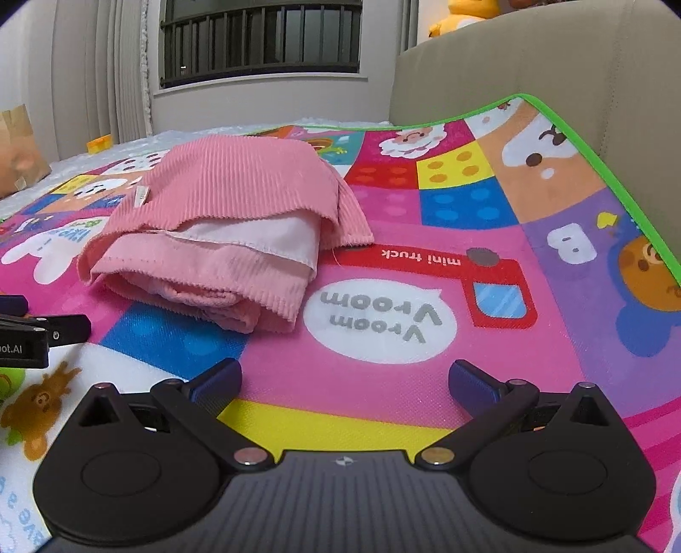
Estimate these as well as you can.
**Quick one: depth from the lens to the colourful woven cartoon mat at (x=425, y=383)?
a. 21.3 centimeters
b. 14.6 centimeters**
b

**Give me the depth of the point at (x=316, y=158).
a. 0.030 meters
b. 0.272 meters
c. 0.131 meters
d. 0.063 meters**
b

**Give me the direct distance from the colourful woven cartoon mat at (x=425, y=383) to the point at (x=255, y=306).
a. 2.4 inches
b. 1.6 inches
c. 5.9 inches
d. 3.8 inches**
d

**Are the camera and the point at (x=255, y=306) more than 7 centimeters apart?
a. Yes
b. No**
a

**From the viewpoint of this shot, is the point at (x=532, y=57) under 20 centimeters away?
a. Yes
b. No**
b

